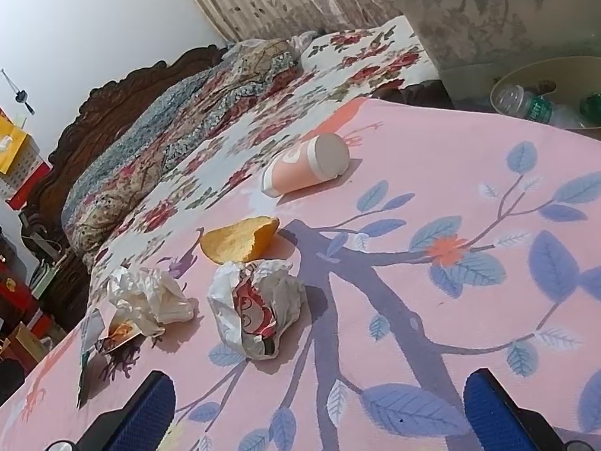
width check, the pink cup vs 4.2 inches: is it wider
True or false?
Answer:
False.
